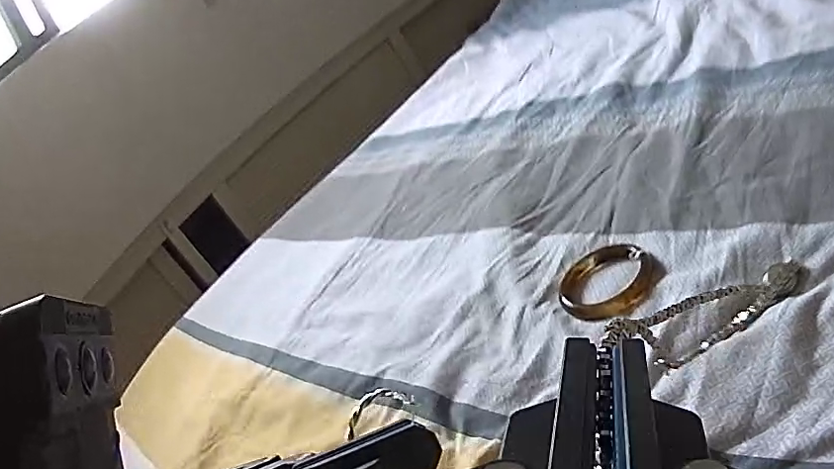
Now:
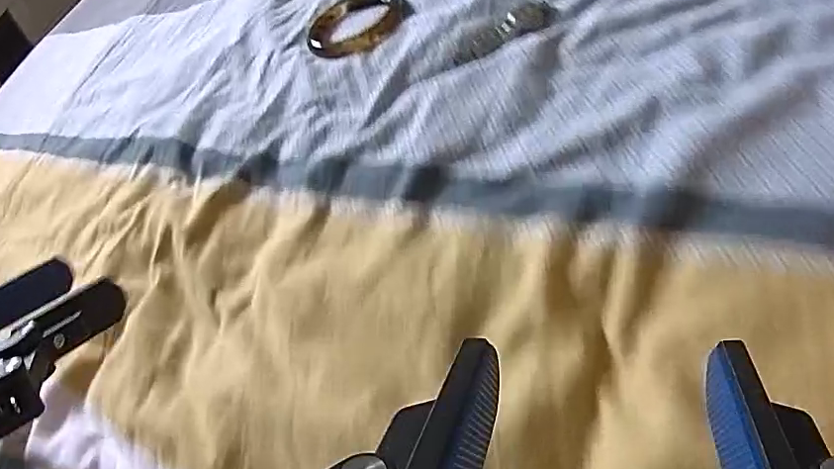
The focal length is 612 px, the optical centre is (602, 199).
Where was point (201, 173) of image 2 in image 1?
[462, 429]
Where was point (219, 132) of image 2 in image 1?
[477, 389]
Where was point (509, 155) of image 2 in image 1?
[783, 434]
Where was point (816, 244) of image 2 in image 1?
out of view
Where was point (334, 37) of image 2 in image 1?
[588, 296]
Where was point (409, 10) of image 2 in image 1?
[661, 270]
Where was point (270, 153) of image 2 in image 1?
hidden
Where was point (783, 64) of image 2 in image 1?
out of view
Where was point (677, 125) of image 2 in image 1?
out of view
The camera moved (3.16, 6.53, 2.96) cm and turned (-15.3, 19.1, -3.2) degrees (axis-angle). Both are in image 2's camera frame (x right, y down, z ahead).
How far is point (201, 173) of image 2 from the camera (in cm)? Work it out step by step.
Same point in image 1: (462, 429)
Lens distortion: too large to triangulate
Depth by eye ~ 34.4 cm
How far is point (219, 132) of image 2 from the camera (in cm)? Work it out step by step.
Same point in image 1: (477, 389)
Lens distortion: too large to triangulate
Depth by eye ~ 36.7 cm
